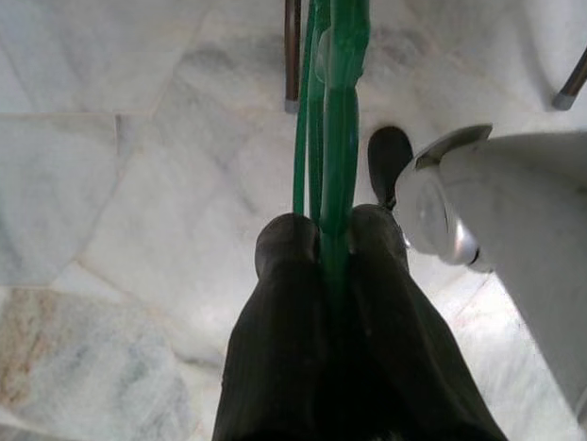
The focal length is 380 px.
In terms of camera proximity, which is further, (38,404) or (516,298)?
(38,404)

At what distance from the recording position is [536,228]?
0.154m

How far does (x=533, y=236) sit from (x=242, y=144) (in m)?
0.511

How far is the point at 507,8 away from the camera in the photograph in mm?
536

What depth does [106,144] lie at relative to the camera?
64.2cm

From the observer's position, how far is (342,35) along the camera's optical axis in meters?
0.064

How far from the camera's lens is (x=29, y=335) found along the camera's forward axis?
2.414ft

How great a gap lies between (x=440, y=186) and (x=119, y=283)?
61.6 cm

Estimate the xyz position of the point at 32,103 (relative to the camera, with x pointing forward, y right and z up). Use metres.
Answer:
(0.642, -0.444, 0.199)

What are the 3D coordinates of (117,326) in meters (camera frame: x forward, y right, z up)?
(0.708, -0.329, -0.198)

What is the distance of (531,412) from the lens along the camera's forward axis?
653mm

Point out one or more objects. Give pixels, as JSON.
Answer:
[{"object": "green hanger", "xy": [338, 87]}]

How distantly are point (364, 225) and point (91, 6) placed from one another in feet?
2.295

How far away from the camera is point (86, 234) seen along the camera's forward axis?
0.680 metres

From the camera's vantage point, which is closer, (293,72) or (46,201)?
(293,72)

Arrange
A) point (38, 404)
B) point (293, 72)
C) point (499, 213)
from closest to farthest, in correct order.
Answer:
point (499, 213), point (293, 72), point (38, 404)

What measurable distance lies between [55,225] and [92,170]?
12.9cm

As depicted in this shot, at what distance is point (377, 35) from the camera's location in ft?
1.829
